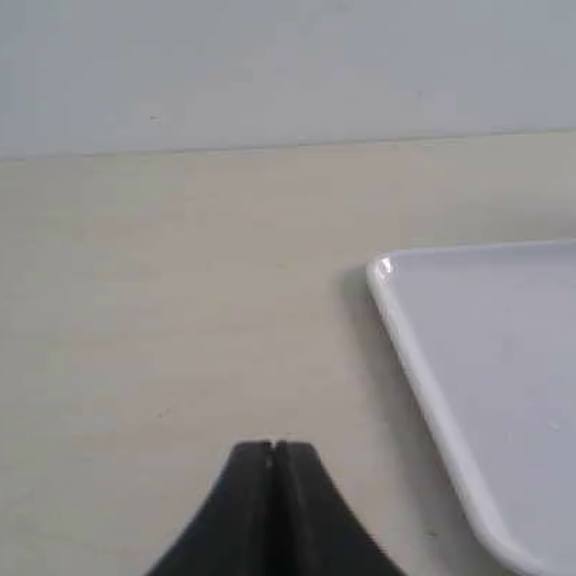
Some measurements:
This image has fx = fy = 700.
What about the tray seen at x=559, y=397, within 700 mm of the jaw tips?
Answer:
yes
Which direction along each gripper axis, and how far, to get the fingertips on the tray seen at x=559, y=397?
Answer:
right 146 mm, down 98 mm and forward 221 mm
